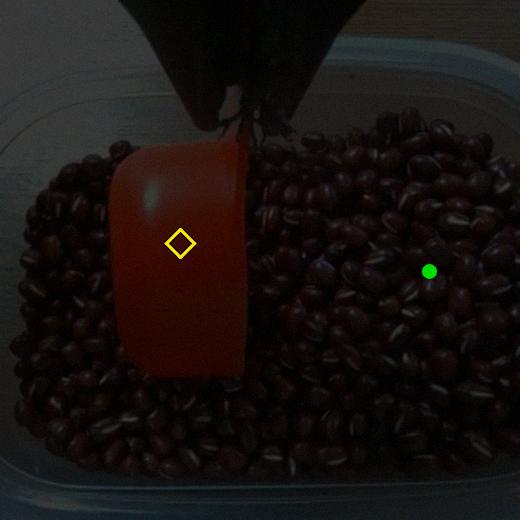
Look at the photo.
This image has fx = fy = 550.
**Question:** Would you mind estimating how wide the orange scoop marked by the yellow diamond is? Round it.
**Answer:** 3 cm

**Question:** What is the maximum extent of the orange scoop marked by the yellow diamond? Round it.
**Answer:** 5 cm

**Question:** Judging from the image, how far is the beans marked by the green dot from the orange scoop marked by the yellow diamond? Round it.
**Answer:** 6 cm

